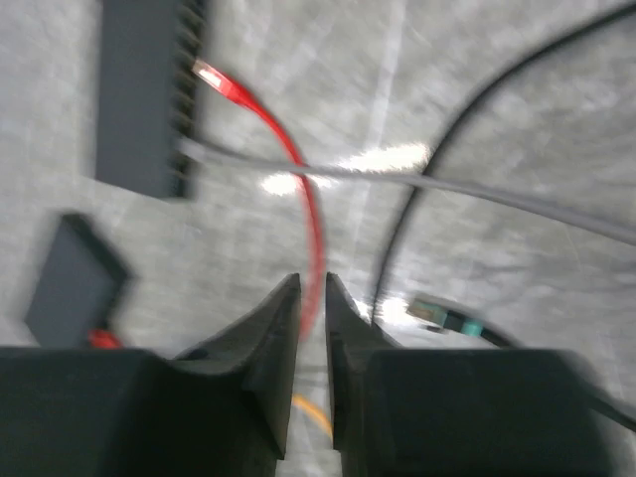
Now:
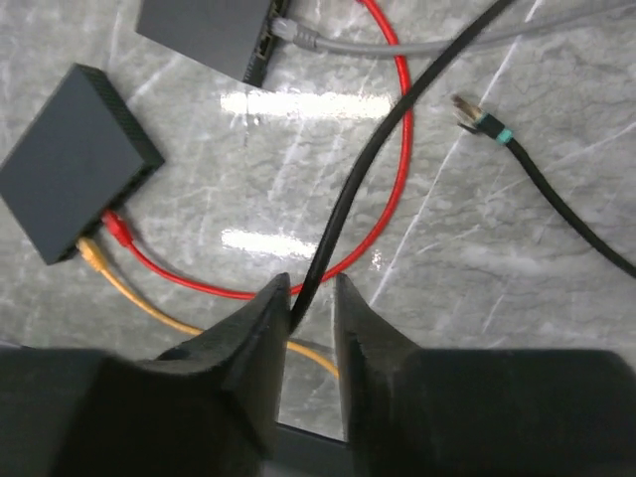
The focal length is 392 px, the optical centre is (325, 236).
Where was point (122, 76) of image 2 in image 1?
[100, 215]
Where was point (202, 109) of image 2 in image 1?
[158, 230]
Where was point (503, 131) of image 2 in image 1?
moved
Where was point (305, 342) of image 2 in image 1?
hidden
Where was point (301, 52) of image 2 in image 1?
[217, 167]
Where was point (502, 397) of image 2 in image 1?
on the gripper
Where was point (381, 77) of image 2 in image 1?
[283, 169]
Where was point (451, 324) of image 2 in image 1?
hidden
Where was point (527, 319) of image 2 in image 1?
hidden
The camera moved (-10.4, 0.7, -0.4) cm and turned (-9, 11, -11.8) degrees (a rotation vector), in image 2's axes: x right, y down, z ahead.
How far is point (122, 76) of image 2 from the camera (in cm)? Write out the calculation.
Match in image 1: (100, 215)
Lens distortion: small
With the camera's turn undone = (100, 215) rotated by (9, -11, 11.8) degrees = (-6, 81)
Parallax in x = -6 − 122 = -128 px
Pixels from centre = -6 − 325 = -331 px
Depth = (focal length × move right − pixels from centre × move ahead) / parallax = (392 × (-10.4) − (-331) × (-0.4)) / (-128) = (-4076.8 − 132.4) / (-128) = -4209.2 / (-128) = 32.9 cm
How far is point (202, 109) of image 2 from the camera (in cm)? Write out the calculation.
Match in image 1: (158, 230)
Lens distortion: small
With the camera's turn undone = (158, 230) rotated by (9, -11, 11.8) degrees = (67, 116)
Parallax in x = 67 − 202 = -135 px
Pixels from centre = 67 − 325 = -258 px
Depth = (focal length × move right − pixels from centre × move ahead) / parallax = (392 × (-10.4) − (-258) × (-0.4)) / (-135) = (-4076.8 − 103.2) / (-135) = -4180 / (-135) = 31.0 cm
